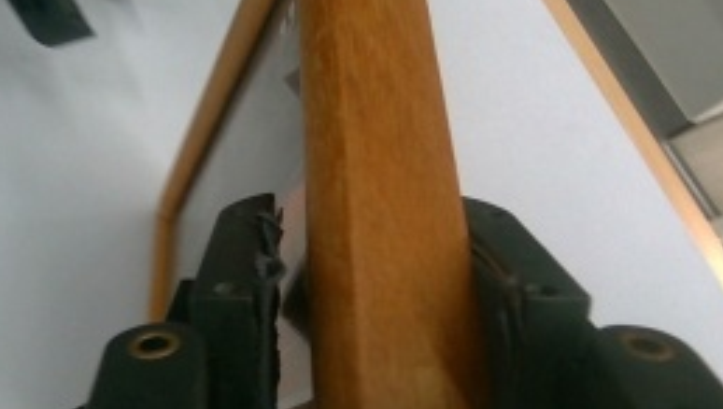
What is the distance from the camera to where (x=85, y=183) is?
0.793 ft

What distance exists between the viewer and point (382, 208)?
8.6 centimetres

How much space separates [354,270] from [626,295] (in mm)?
324

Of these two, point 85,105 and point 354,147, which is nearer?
point 354,147

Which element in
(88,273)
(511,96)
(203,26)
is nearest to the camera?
(88,273)

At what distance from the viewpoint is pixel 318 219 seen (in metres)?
0.086

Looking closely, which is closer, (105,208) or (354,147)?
(354,147)

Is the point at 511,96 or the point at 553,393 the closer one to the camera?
the point at 553,393

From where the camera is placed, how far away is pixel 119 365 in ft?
0.217

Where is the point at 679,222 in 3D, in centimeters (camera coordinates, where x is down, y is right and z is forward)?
(1.2, 21.0, 42.2)

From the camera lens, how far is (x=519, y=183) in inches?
14.30

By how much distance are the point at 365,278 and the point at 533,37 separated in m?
0.392

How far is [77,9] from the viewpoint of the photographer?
21.9 cm

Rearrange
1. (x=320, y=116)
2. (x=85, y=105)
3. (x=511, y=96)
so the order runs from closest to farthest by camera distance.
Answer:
(x=320, y=116)
(x=85, y=105)
(x=511, y=96)

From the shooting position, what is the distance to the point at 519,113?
393mm

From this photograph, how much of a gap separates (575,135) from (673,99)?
4.878 feet

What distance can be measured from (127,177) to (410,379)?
20.7 cm

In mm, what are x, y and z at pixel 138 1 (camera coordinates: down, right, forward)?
(-100, -110, 292)

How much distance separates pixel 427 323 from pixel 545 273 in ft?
0.055

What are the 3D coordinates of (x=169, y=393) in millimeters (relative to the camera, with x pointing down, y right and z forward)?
(20, -20, 62)

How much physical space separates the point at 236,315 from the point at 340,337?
1.4cm

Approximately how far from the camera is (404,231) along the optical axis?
85mm

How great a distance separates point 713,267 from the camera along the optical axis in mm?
424
